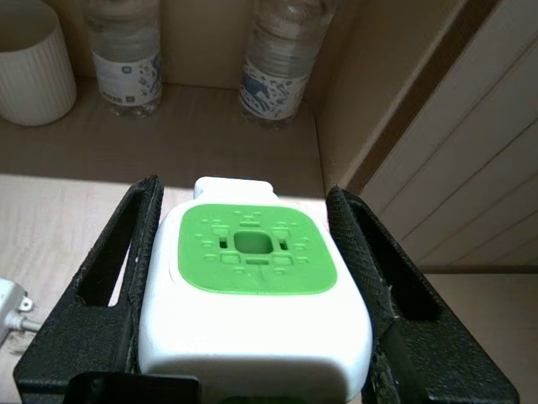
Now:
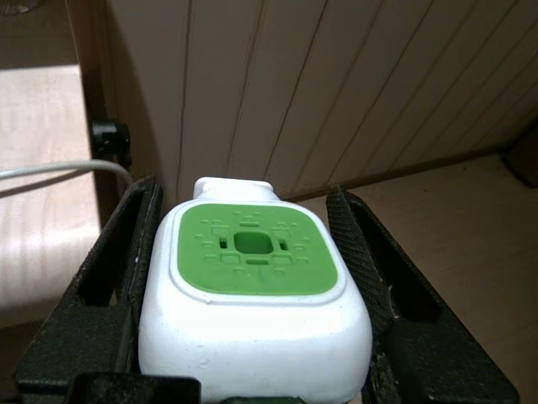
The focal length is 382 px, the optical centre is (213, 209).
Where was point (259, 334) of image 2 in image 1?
moved
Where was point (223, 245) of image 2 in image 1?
moved
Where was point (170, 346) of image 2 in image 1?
moved
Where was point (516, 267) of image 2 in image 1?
out of view
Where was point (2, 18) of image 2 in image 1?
[258, 132]
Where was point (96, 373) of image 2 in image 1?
on the gripper
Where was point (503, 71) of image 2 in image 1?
out of view
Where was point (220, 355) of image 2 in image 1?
moved
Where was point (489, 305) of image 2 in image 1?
out of view
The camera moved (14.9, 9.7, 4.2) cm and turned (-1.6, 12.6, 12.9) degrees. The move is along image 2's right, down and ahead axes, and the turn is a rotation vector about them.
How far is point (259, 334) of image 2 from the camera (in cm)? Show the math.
In image 1: it moved, so can't triangulate
Estimated depth ≈ 7.0 cm
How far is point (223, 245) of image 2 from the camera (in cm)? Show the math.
In image 1: it moved, so can't triangulate
Estimated depth ≈ 8.8 cm
